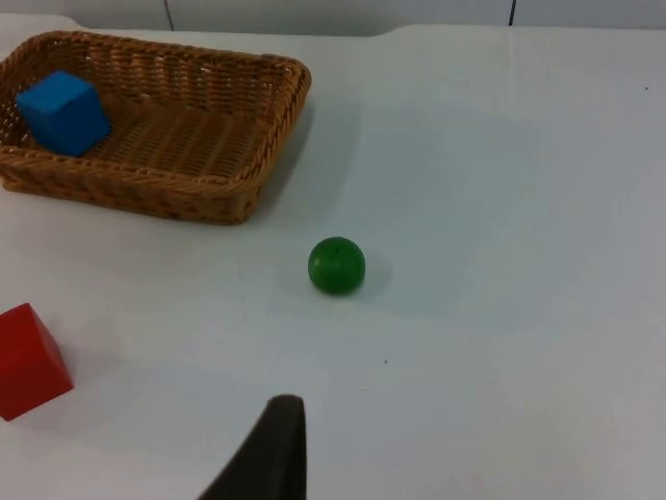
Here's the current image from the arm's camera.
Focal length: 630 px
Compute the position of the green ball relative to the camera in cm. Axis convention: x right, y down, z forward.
(0.3, -0.2, 45.6)
